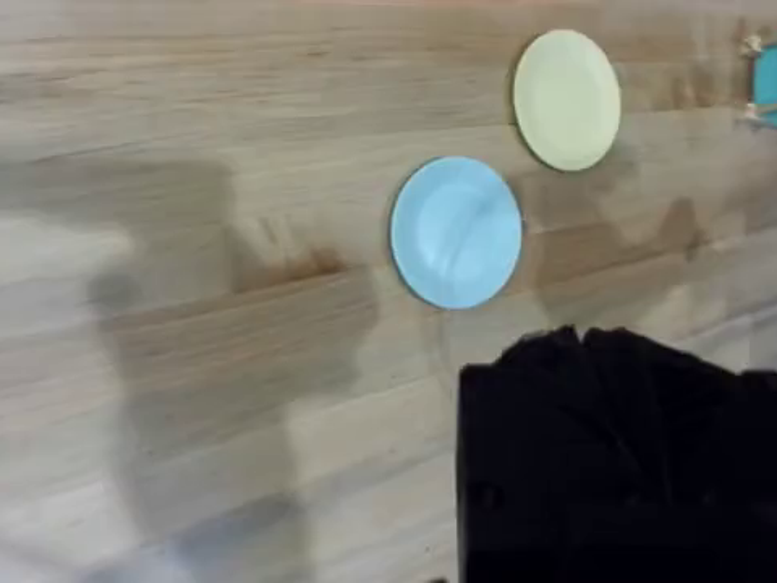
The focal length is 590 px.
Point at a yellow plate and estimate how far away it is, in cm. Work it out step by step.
Position in the image: (567, 86)
Edge pixels: (567, 31), (567, 169)
Span in the image = 169 - 31 = 138 px
Physical span ≈ 11.3 cm
Depth = focal length * physical span / span in the image = 590 * 11.3 / 138 = 48.3 cm
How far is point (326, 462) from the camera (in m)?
0.416
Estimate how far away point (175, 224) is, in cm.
35.8
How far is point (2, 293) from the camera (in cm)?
31.8
